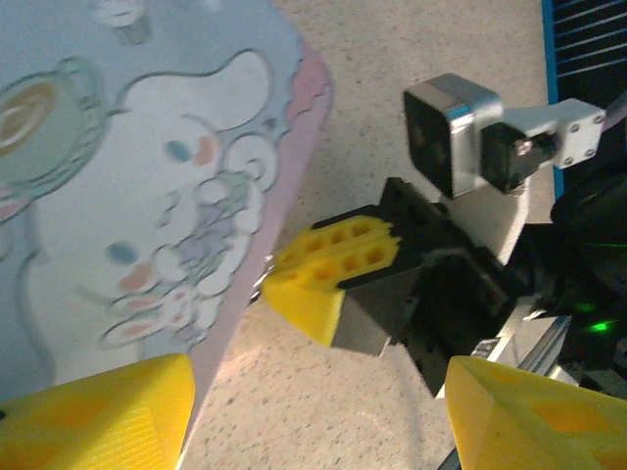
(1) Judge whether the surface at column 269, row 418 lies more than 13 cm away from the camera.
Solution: yes
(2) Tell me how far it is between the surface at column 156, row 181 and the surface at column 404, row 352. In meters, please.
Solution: 0.269
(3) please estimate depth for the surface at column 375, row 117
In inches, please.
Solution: 11.4
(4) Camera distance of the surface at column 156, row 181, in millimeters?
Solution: 112
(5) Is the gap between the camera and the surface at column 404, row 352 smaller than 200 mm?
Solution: no
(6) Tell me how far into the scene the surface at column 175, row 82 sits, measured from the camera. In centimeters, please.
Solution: 11.5
